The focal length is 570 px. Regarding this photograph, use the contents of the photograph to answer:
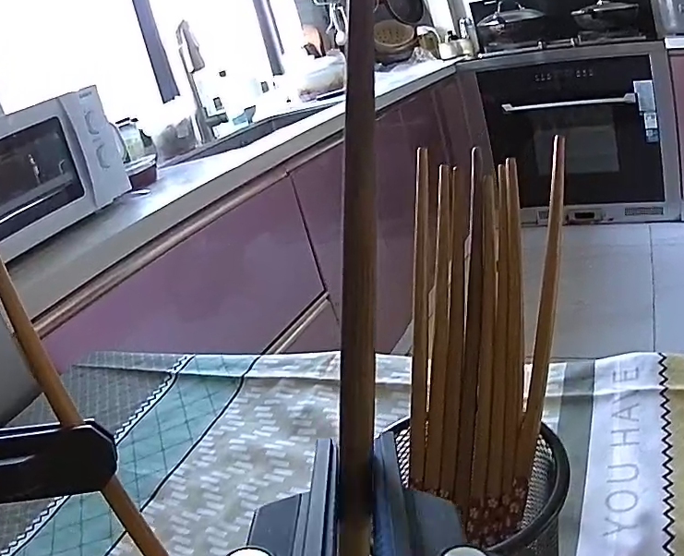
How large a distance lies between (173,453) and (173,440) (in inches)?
0.70

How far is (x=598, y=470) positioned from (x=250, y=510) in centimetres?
22.4

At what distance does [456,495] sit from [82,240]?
2.709 feet

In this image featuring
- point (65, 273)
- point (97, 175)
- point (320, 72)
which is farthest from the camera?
point (320, 72)

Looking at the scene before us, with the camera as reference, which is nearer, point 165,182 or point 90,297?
point 90,297

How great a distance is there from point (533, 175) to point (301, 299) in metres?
1.55

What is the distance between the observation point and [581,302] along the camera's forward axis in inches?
72.42

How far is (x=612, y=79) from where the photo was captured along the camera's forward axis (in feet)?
6.68

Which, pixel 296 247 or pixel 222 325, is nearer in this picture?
pixel 222 325

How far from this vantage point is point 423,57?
262.3cm

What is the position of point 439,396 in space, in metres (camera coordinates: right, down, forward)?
(0.042, 0.050, 0.236)

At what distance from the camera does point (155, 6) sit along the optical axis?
1817 millimetres

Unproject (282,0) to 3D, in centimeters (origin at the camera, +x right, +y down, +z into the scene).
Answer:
(-26.5, -124.5, 231.5)

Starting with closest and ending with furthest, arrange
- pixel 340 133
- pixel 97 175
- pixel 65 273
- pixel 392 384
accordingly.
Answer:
pixel 392 384 < pixel 65 273 < pixel 97 175 < pixel 340 133

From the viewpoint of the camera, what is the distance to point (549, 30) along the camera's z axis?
7.346 feet

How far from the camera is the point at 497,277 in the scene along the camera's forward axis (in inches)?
9.17

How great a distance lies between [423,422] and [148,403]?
35.4 cm

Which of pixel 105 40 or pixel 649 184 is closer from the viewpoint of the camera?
pixel 105 40

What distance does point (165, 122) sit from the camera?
160.4cm

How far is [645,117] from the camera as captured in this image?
6.685ft

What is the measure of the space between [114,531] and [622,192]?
2.41 m

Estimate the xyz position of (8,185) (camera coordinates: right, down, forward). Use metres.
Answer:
(-0.592, -0.174, 0.877)

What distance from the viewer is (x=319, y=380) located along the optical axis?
0.46 m
